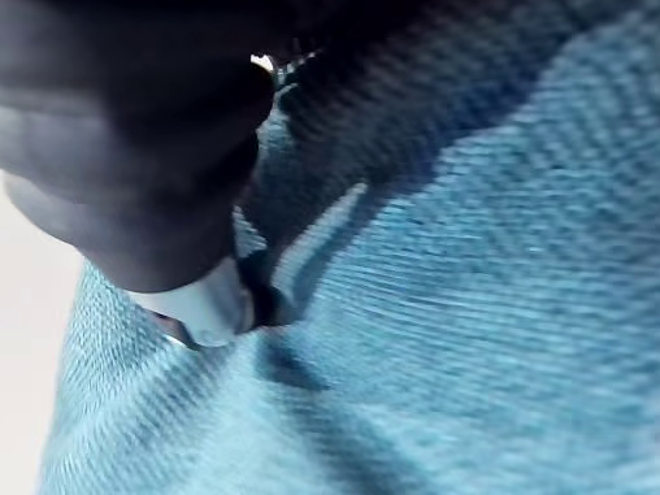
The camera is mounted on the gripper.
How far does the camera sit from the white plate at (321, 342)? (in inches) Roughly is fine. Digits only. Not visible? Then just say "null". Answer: null
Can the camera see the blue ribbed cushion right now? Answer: yep
